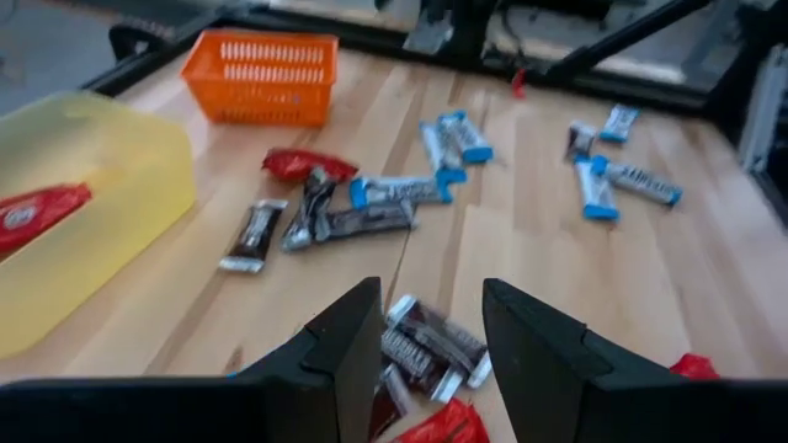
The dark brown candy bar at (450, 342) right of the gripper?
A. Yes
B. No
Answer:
A.
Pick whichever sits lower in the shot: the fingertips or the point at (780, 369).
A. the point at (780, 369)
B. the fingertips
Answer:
A.
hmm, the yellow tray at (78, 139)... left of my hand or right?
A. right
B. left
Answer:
B.
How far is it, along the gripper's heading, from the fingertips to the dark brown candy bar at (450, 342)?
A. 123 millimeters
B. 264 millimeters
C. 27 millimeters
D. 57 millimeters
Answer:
A.
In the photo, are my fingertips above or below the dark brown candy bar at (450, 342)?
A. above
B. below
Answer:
A.
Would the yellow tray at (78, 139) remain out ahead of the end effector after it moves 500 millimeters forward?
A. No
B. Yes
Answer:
A.
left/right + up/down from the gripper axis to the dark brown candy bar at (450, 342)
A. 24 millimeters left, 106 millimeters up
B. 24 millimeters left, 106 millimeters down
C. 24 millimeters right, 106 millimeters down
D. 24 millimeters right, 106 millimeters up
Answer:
C.
